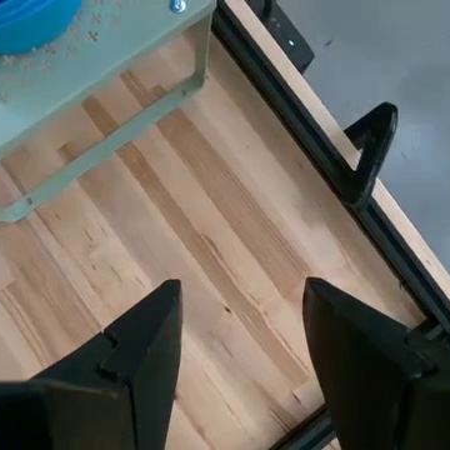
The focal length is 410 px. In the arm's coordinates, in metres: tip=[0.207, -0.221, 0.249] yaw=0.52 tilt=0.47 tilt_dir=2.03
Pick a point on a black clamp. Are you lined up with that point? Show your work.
Black clamp: pixel (370, 150)
Where the gripper would land: (209, 276)
Error right in the picture ~ 0.139 m
Error up in the picture ~ 0.110 m
Picture right, in the arm's axes = (cos(yaw), sin(yaw)) = (cos(0.52), sin(0.52)) = (0.868, 0.497)
Picture up, in the arm's axes = (-sin(yaw), cos(yaw)) = (-0.497, 0.868)
Move = error right * picture right + error up * picture up = 0.139 * (0.868, 0.497) + 0.110 * (-0.497, 0.868) = (0.066, 0.165) m
Goal = tip + move = (0.207, -0.221) + (0.066, 0.165) = (0.273, -0.056) m
Length of the move = sqrt(0.066**2 + 0.165**2) = 0.178 m
Lined up (within 0.02 m)? 0.178 >= 0.02, so no
